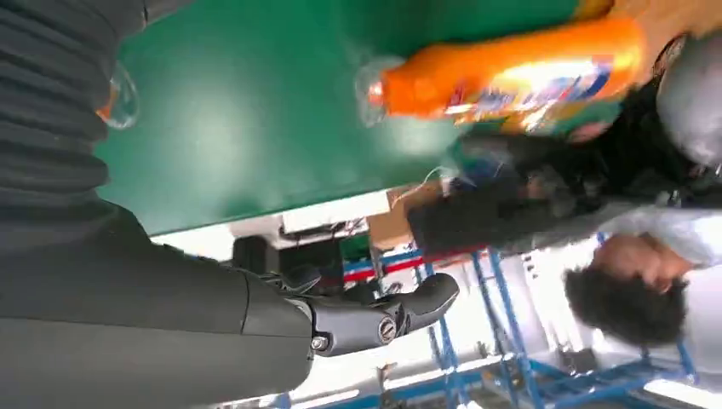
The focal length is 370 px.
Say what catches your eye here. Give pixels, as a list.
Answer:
- laid bottle (511, 72)

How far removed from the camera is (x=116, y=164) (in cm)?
45.2
